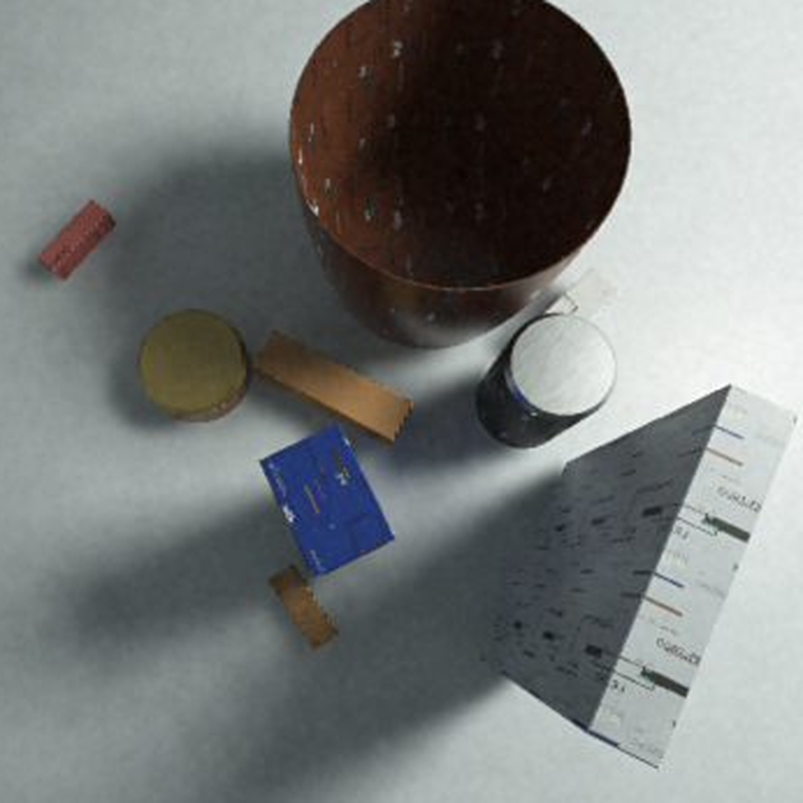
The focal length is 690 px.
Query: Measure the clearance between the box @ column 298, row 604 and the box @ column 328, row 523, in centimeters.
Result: approx. 1.5 centimeters
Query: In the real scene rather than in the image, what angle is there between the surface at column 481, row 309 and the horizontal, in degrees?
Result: approx. 87°
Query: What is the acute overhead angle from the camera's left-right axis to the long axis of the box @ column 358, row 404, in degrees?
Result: approx. 28°
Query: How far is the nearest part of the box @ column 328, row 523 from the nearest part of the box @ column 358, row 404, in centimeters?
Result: approx. 3.0 centimeters
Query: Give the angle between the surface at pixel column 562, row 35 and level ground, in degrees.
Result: approx. 89°
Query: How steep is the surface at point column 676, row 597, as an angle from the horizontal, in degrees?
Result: approx. 0°
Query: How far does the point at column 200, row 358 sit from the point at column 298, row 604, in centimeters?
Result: approx. 20.0 centimeters
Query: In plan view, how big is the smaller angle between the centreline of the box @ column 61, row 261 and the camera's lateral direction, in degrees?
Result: approx. 52°
